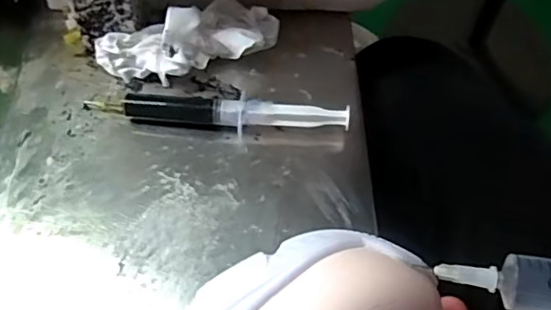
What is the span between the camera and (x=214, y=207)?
0.353 metres

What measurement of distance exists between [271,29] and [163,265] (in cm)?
18.2

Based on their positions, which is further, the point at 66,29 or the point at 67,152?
the point at 66,29

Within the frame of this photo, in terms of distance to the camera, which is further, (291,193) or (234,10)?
(234,10)

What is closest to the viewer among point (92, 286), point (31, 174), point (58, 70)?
point (92, 286)

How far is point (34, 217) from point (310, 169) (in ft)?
0.555

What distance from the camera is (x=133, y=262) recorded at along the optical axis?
1.097 ft

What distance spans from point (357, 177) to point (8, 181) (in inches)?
8.55

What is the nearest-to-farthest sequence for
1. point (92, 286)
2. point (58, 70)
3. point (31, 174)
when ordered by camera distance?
1. point (92, 286)
2. point (31, 174)
3. point (58, 70)

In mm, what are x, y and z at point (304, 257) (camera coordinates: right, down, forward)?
(9, 31, 178)

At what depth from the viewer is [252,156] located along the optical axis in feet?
1.223

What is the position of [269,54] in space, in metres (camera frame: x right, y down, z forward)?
(-0.004, -0.072, 0.418)

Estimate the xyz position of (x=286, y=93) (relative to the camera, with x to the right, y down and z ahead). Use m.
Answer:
(0.008, -0.042, 0.403)

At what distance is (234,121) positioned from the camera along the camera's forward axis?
376 millimetres

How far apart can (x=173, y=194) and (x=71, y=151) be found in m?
0.074

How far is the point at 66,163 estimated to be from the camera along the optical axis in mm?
366

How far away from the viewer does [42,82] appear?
398 millimetres

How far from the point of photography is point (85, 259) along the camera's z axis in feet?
1.106

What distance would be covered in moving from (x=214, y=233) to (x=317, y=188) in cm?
7.0

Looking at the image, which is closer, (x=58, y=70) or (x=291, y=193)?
(x=291, y=193)

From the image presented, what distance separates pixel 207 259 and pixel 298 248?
0.533 feet

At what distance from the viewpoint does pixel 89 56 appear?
16.21 inches

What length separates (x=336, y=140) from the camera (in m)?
0.395
